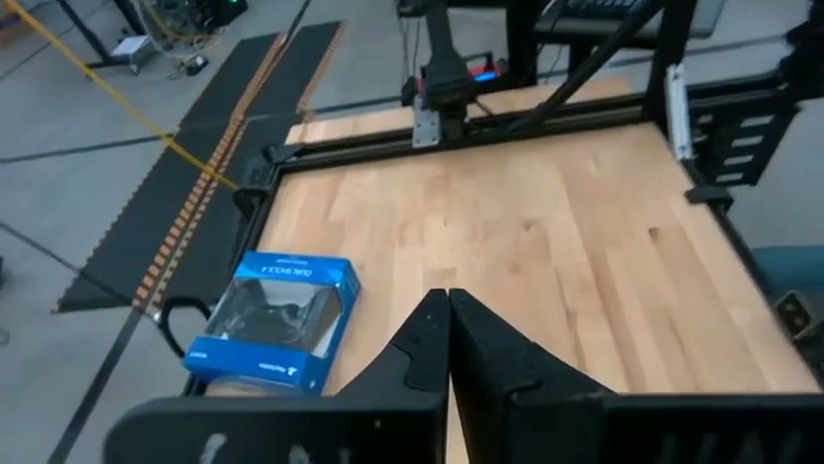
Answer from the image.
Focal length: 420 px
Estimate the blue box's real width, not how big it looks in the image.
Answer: 17.8 centimeters
